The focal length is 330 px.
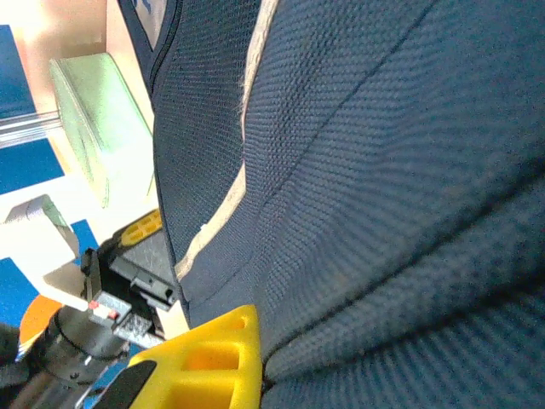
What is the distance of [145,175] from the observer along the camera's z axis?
61.3 centimetres

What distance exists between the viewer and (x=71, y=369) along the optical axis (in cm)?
24.1

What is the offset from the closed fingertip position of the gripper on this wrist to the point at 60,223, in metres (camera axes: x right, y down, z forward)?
(-0.145, -0.020, 0.133)

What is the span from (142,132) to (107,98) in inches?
3.09

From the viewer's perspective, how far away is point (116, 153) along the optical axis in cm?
53.4

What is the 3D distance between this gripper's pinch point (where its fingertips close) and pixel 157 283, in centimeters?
18.8

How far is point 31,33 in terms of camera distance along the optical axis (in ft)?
1.75

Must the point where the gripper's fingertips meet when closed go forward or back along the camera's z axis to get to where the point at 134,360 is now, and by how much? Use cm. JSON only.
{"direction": "back", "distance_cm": 3.0}

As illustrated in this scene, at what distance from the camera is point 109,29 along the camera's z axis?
550 millimetres

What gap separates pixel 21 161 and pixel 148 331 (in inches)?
26.42

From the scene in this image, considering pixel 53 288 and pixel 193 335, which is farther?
pixel 53 288

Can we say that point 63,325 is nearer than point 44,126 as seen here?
Yes

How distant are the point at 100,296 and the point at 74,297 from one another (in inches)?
1.19

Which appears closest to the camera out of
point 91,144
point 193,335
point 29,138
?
point 193,335

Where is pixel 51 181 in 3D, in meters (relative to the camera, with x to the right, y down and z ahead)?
(-0.477, -0.046, 0.722)

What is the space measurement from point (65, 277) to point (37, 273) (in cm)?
2.7

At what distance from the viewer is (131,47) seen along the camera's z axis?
50.2 cm

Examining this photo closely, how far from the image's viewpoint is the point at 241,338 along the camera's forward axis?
0.07 metres

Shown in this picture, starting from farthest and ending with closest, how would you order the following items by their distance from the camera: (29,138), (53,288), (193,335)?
(29,138) → (53,288) → (193,335)

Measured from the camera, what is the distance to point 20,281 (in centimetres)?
64.6

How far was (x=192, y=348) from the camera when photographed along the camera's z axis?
0.227 ft

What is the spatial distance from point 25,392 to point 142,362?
250 millimetres

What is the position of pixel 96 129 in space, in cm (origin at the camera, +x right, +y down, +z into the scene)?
(-27.5, -11.6, 52.7)

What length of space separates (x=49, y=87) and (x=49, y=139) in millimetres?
133

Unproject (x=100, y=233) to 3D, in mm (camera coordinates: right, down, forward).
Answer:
(-375, 66, 734)

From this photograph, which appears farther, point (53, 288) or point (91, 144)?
point (91, 144)

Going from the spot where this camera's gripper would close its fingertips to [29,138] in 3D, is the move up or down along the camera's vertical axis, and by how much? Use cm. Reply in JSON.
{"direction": "up", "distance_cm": 17.6}
